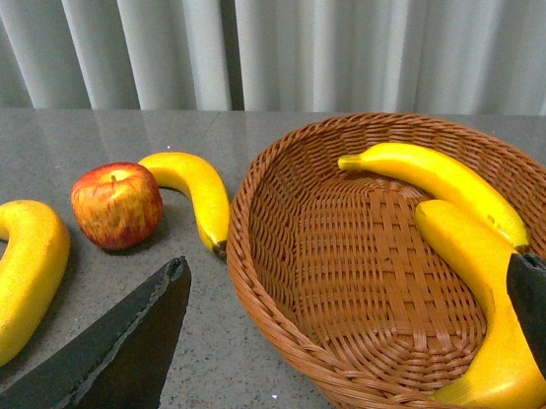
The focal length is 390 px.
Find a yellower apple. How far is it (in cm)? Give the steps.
Location: (114, 197)
Edge pixels: (104, 164), (131, 247)
Apparent span = √((131 - 104)² + (247 - 164)²) = 87 px
Real span ≈ 7.7 cm
Depth = focal length · real span / apparent span = 390 · 7.7 / 87 = 34.5 cm
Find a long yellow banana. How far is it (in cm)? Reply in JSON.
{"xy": [25, 280], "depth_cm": 26.8}
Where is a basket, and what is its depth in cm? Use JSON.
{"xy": [336, 275], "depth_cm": 30.1}
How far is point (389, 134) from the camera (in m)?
0.432
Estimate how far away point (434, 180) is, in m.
0.376
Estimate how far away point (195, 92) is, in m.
0.674
